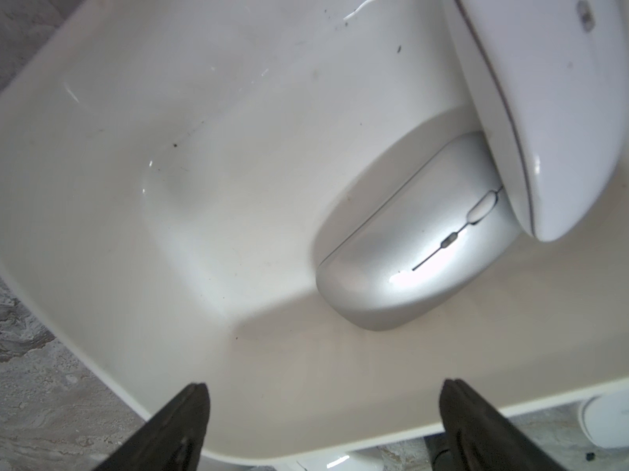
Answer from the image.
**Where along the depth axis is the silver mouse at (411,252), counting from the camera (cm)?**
13.4 cm.

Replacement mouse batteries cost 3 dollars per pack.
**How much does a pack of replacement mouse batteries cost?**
3 dollars

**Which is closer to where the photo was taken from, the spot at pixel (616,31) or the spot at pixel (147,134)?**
The spot at pixel (616,31).

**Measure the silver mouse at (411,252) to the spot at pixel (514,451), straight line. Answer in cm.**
8.5 cm.

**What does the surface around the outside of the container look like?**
Grey, with a marbled pattern

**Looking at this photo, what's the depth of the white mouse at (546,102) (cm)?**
8.7 cm.

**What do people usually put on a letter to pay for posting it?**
A postage stamp

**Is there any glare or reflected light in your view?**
Yes, some bright highlights

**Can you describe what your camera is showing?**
I see two computer mice, one silver and one white, in a white container, with my dark gripper fingers at the bottom edge.

